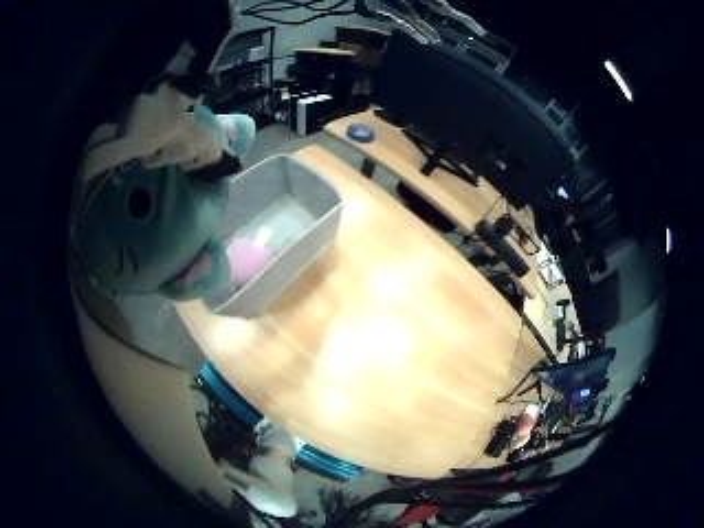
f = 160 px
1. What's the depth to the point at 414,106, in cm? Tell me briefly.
Measured from the camera, the point at 414,106 is 51.3 cm away.
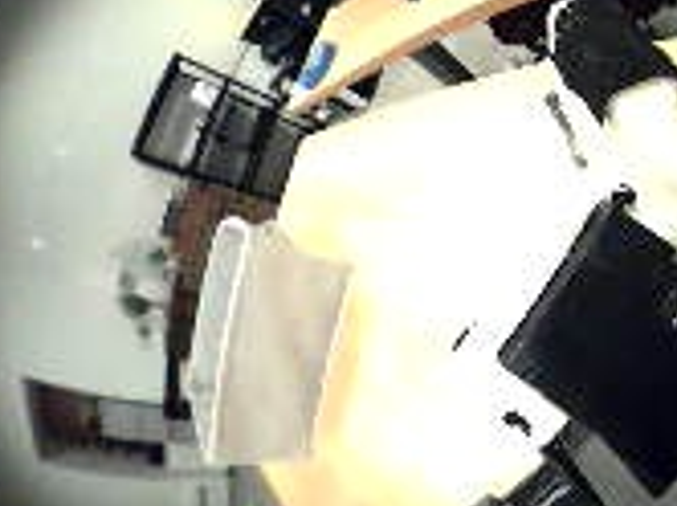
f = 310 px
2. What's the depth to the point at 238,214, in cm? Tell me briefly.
Measured from the camera, the point at 238,214 is 241.8 cm away.
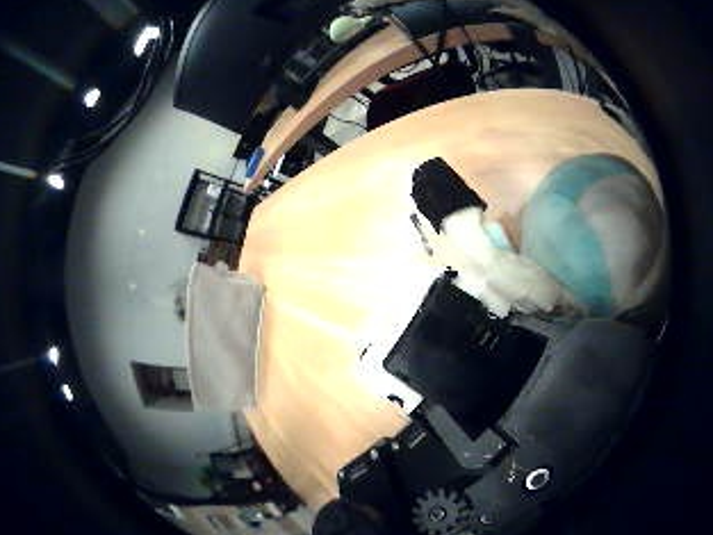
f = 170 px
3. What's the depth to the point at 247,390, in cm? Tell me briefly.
Measured from the camera, the point at 247,390 is 30.9 cm away.
